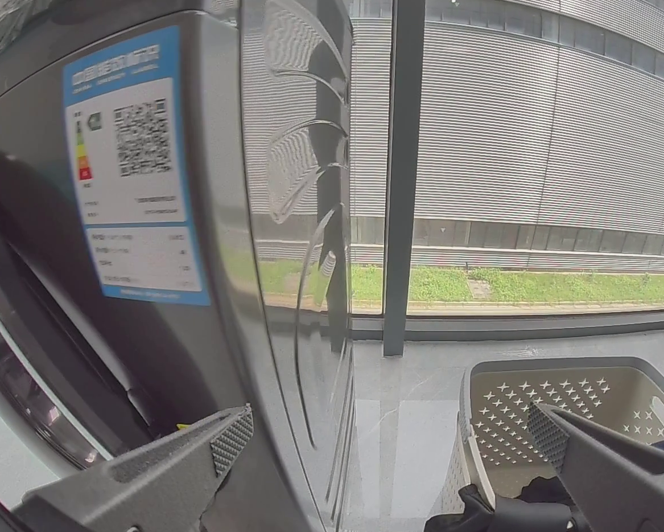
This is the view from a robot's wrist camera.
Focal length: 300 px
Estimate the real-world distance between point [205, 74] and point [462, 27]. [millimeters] Somewhere around 898 mm.
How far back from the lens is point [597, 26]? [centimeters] I'd say 51.2 cm.
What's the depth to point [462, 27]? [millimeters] That's 629 mm.
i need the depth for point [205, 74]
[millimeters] 93 mm.
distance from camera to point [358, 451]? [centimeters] Maybe 63.7 cm.
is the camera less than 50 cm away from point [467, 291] No
